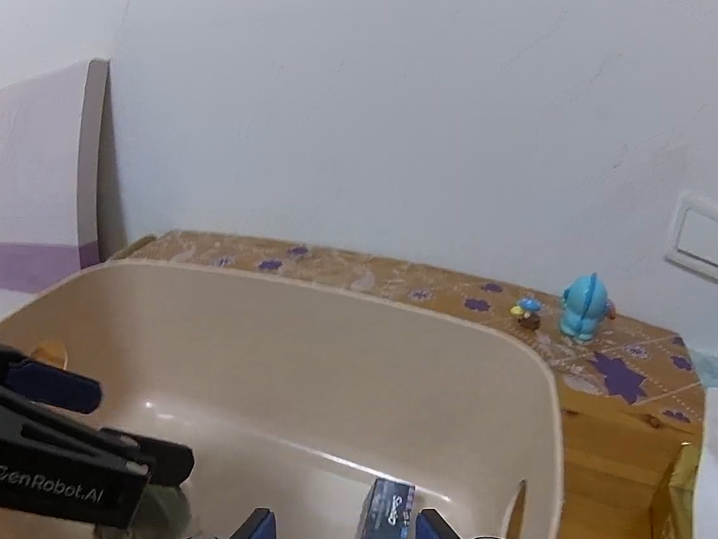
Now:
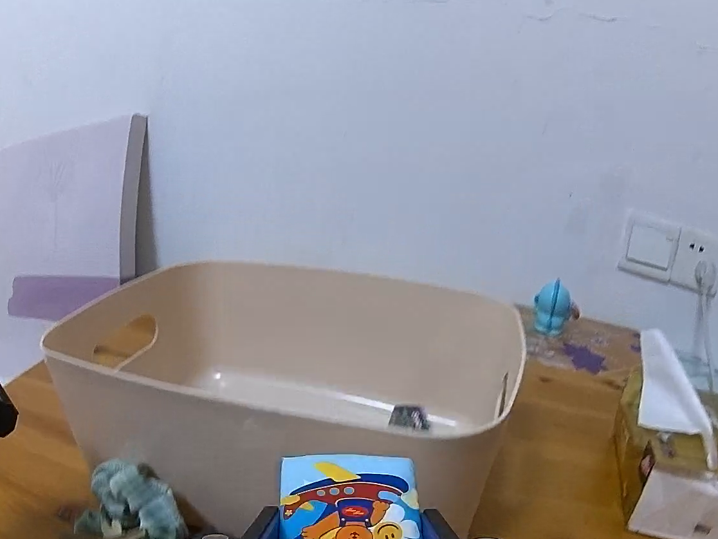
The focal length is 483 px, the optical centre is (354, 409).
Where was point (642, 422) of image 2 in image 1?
[697, 535]
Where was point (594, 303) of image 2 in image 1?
[633, 298]
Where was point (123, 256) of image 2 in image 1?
[81, 221]
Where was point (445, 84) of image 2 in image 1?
[464, 18]
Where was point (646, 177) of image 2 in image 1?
[708, 154]
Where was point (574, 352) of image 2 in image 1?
[607, 367]
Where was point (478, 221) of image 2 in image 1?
[499, 189]
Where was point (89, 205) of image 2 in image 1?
[46, 165]
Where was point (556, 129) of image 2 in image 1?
[602, 84]
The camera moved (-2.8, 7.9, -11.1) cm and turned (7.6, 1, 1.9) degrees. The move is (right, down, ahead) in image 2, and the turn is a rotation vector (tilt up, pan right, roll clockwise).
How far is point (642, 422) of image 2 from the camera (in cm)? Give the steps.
Match in image 1: (697, 535)
Lens distortion: too large to triangulate
Depth: about 30.3 cm
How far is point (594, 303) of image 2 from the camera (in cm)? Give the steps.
Match in image 1: (633, 298)
Lens distortion: too large to triangulate
Depth: about 64.4 cm
